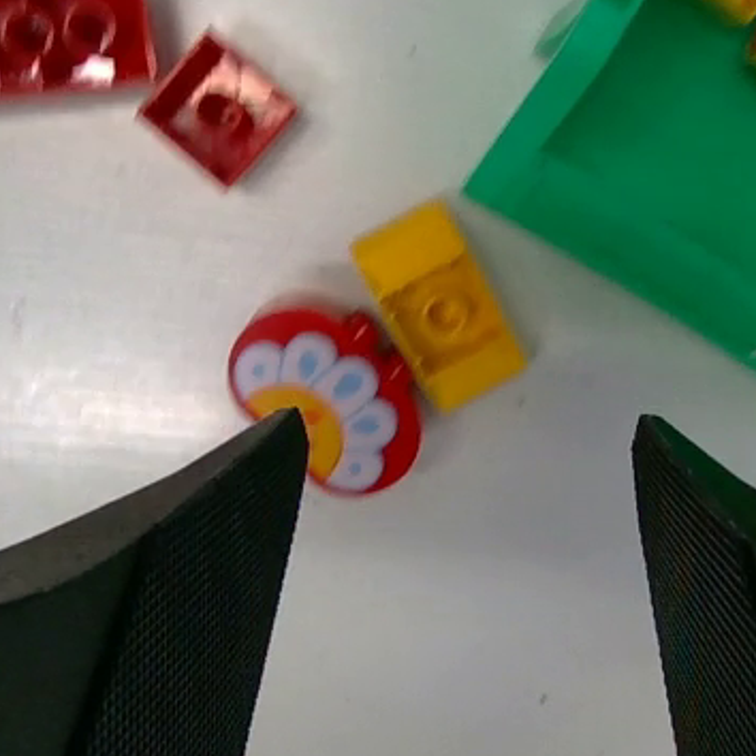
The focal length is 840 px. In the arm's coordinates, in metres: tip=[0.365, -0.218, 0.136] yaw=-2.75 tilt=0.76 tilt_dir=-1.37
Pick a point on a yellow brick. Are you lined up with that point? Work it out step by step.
Yellow brick: at (455, 342)
Where the gripper would land if it went straight down: (421, 338)
Gap right in the picture ≈ 0.010 m
Gap up in the picture ≈ -0.002 m
Picture right, in the arm's axes = (cos(yaw), sin(yaw)) = (cos(-2.75), sin(-2.75)) = (-0.924, -0.382)
Picture up, in the arm's axes = (-sin(yaw), cos(yaw)) = (0.382, -0.924)
Move = gap right × picture right + gap up × picture up = 0.010 × (-0.924, -0.382) + (-0.002) × (0.382, -0.924) = (-0.010, -0.002) m
Goal = tip + move = (0.365, -0.218) + (-0.010, -0.002) = (0.355, -0.220) m
Length of the move = √((-0.010)² + (-0.002)²) = 0.010 m
Lined up (within 0.02 m)? 0.010 < 0.02, so yes
